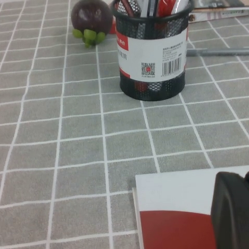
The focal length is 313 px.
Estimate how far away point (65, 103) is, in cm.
38.7
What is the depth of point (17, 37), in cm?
55.4
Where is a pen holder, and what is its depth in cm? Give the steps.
Pixel: (152, 57)
Endpoints: (118, 50), (186, 50)
Apparent span = 186 − 118 = 68 px
True span ≈ 7.8 cm
Distance from the camera = focal length × true span ÷ apparent span = 313 × 7.8 ÷ 68 = 35.9 cm
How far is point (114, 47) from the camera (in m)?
0.494
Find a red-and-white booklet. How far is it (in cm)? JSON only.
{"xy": [178, 207], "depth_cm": 25.5}
